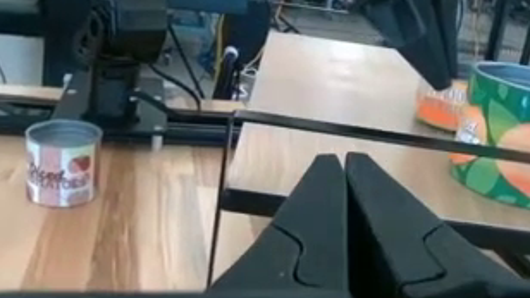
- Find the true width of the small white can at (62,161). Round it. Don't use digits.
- Six centimetres
